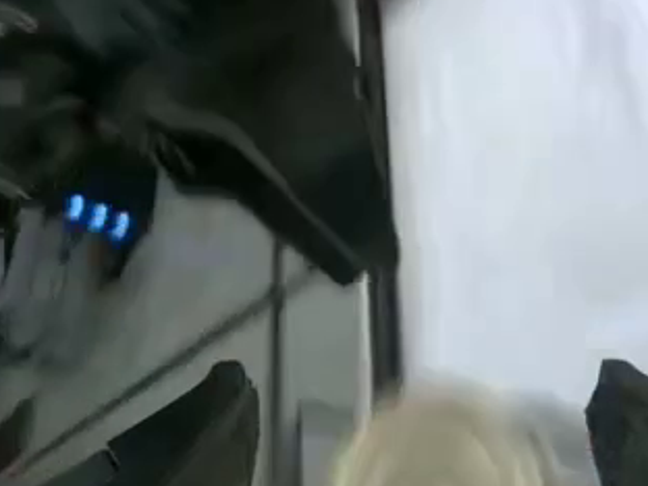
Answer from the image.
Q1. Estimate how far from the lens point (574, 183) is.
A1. 17.7 inches.

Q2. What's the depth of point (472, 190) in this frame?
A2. 20.7 inches.

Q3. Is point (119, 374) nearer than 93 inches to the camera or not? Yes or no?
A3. No.

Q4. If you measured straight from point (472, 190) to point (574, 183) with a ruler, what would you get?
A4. 3.7 inches.

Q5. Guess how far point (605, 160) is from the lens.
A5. 17.1 inches.

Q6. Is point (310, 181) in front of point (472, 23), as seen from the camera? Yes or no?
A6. Yes.

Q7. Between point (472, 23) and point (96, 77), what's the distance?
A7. 19.1 inches.

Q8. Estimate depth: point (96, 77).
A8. 7.1 inches.

